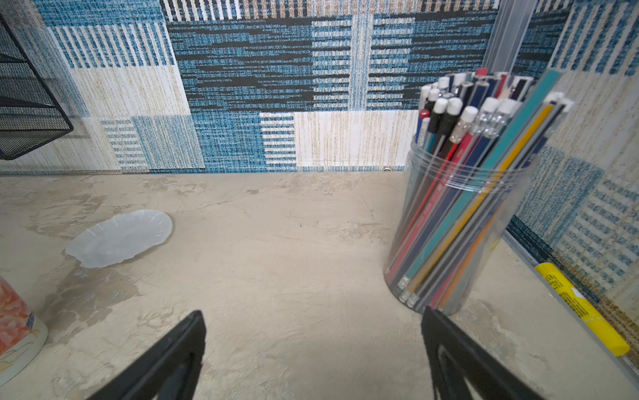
Tell me which of pixel (x=350, y=117) and pixel (x=554, y=288) sits nearer to the lens.
[A] pixel (x=554, y=288) [B] pixel (x=350, y=117)
Answer:
A
Tell me which of pixel (x=243, y=83) and pixel (x=438, y=85) sits nearer to the lens.
[A] pixel (x=438, y=85) [B] pixel (x=243, y=83)
Answer:
A
Tell me which of pixel (x=167, y=202) and pixel (x=455, y=245) sits nearer to the lens.
[A] pixel (x=455, y=245) [B] pixel (x=167, y=202)
Answer:
A
Pixel (x=354, y=244) is how far from the camera?
[A] 31mm [B] 142mm [C] 303mm [D] 66mm
Answer:
C
Determine the distance from pixel (x=167, y=202) to pixel (x=243, y=83).
[A] 251mm [B] 128mm
Answer:
A
